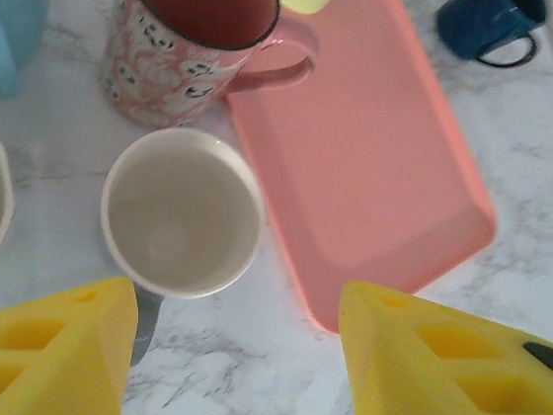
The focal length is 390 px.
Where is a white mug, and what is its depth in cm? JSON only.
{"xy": [183, 212], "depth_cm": 26.8}
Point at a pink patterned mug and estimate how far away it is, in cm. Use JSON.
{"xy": [188, 42], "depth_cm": 19.0}
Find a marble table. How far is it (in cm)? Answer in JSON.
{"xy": [513, 191], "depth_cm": 46.7}
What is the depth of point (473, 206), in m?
0.42
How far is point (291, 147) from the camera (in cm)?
34.1
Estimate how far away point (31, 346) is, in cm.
7.3
